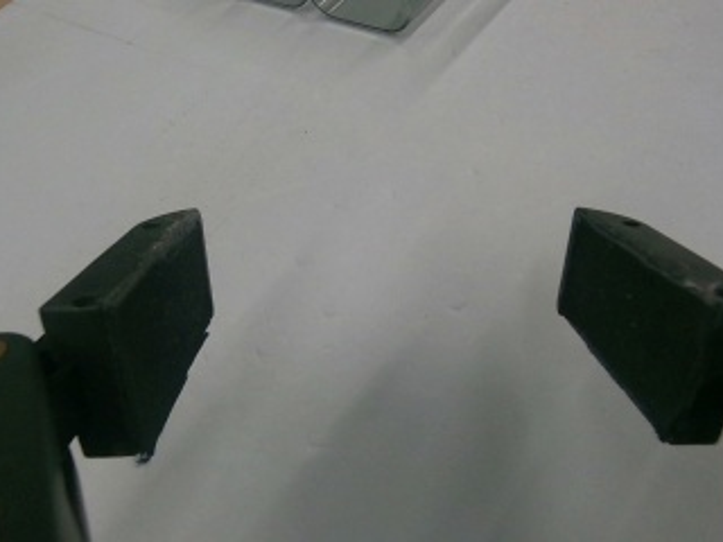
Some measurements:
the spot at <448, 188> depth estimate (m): 0.153
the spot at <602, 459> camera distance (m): 0.104
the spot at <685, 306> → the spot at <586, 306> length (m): 0.024
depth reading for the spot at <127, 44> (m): 0.258
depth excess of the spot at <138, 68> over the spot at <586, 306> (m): 0.146
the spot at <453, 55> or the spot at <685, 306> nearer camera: spot at <685, 306>
